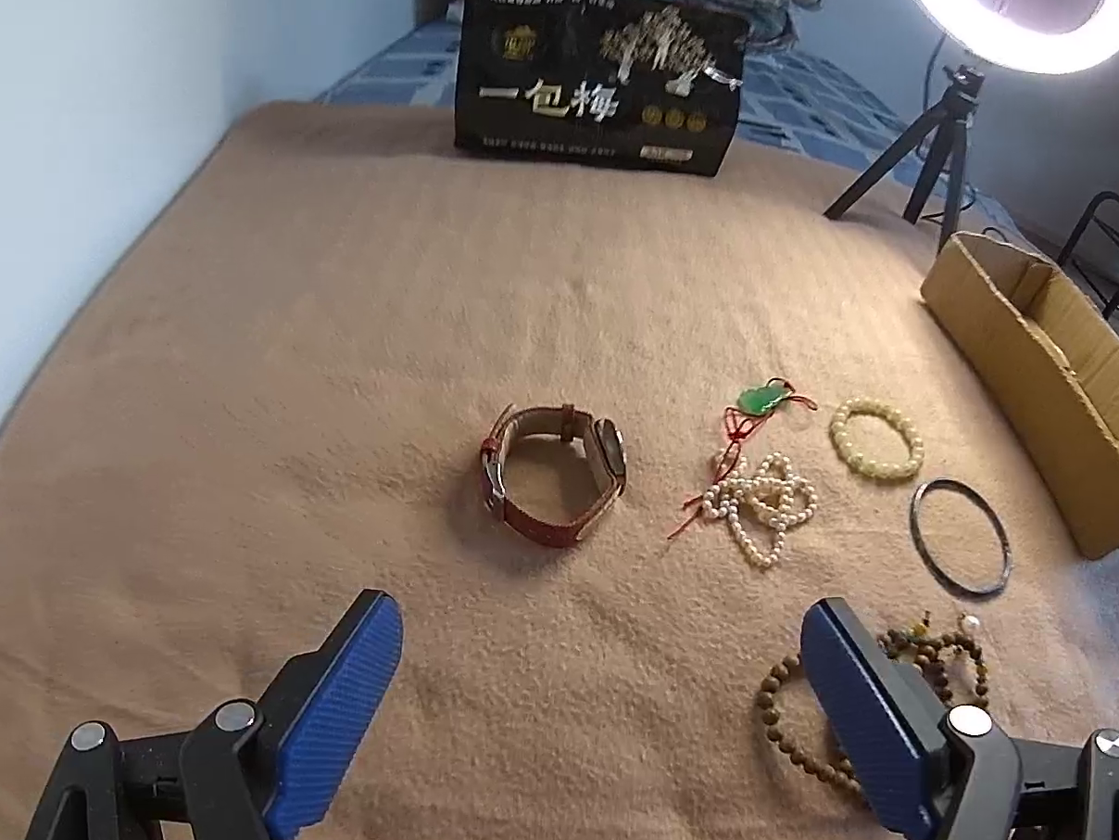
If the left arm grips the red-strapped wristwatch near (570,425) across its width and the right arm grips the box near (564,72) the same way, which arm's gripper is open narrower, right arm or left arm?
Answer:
left arm
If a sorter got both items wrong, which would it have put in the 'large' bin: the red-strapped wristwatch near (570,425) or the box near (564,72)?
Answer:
the red-strapped wristwatch
